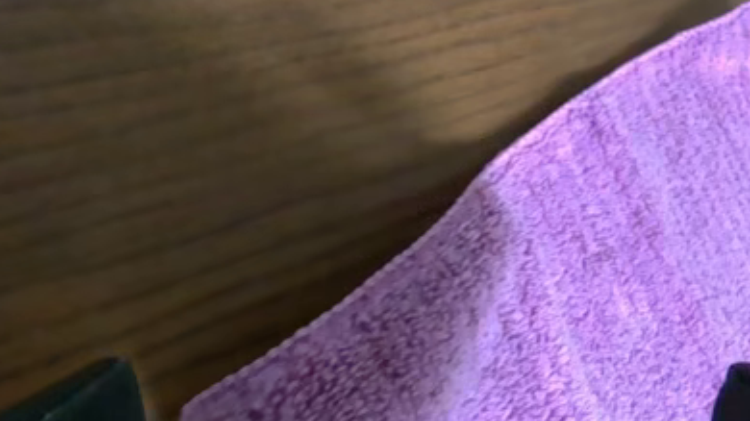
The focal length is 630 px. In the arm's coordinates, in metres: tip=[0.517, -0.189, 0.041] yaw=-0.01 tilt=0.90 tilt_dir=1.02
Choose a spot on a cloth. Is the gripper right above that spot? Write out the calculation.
Cloth: pixel (654, 248)
Spot straight below the gripper: (309, 381)
Error right in the picture: about 0.119 m
Error up in the picture: about 0.039 m
Picture right, in the arm's axes = (cos(yaw), sin(yaw)) = (cos(-0.01), sin(-0.01)) = (1.000, -0.010)
Picture up, in the arm's axes = (-sin(yaw), cos(yaw)) = (0.010, 1.000)
Move = error right * picture right + error up * picture up = 0.119 * (1.000, -0.010) + 0.039 * (0.010, 1.000) = (0.119, 0.038) m
Target = tip + move = (0.517, -0.189) + (0.119, 0.038) = (0.636, -0.151) m
Distance to move = sqrt(0.119^2 + 0.038^2) = 0.125 m
Lined up (within 0.02 m)? 0.125 >= 0.02, so no
